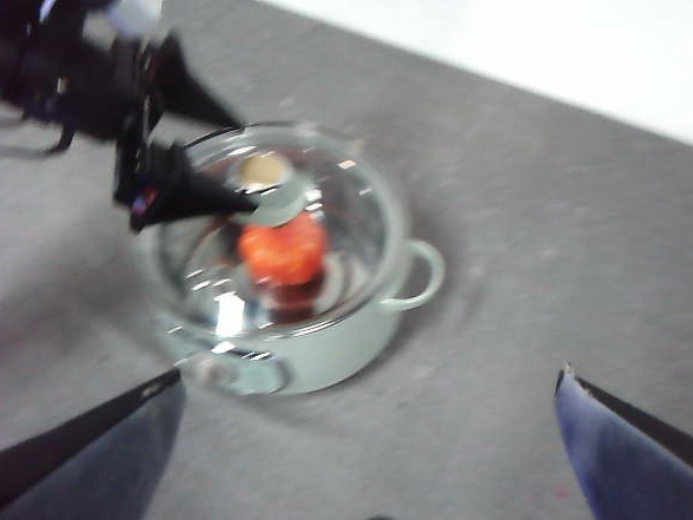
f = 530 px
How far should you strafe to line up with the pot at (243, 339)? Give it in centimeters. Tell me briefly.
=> About 9.8 cm left, I think.
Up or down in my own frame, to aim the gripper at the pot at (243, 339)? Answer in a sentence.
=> Go down.
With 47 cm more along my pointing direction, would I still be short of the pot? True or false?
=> false
